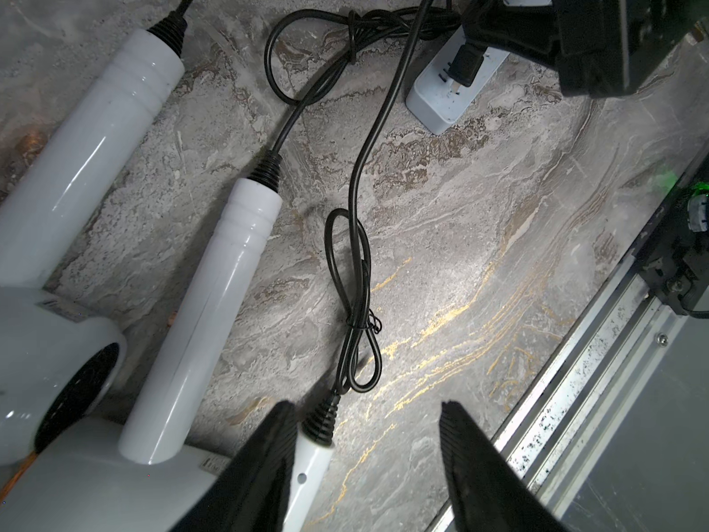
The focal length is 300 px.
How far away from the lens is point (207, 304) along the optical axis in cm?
18.9

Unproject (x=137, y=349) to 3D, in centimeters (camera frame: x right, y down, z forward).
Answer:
(-14.9, 5.3, 21.8)

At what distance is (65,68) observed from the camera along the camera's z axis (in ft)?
0.70

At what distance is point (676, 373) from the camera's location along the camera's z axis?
10.90 inches

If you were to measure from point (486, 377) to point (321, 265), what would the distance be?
166mm

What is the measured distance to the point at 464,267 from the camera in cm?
25.1

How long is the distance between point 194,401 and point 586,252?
33.6 cm

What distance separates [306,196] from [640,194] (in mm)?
324

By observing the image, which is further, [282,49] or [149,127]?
[282,49]

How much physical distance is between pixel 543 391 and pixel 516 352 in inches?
1.65

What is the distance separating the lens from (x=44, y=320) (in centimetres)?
16.3

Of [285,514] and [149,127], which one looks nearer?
[285,514]

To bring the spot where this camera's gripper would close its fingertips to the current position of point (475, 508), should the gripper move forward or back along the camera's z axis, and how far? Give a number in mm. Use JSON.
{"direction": "back", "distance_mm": 25}

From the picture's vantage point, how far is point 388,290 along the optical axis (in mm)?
242

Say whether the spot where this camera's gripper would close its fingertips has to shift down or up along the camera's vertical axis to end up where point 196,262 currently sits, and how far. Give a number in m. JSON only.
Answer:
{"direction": "up", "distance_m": 0.049}

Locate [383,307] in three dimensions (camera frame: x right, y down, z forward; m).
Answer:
(0.024, 0.030, 0.241)

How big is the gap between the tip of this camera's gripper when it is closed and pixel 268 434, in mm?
32

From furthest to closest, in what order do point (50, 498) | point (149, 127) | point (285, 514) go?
point (149, 127) > point (50, 498) > point (285, 514)

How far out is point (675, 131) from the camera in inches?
11.17

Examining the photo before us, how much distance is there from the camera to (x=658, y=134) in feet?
0.92

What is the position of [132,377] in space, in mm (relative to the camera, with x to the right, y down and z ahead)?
(-152, 71, 218)

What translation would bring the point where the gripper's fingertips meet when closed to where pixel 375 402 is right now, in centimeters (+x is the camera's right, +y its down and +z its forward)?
(1.2, 5.5, 14.2)

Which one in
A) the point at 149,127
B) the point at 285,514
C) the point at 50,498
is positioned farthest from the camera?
the point at 149,127

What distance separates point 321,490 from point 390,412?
0.07m

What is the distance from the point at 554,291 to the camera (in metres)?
0.26

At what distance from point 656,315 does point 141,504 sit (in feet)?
1.39

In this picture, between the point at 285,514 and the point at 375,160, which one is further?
the point at 375,160
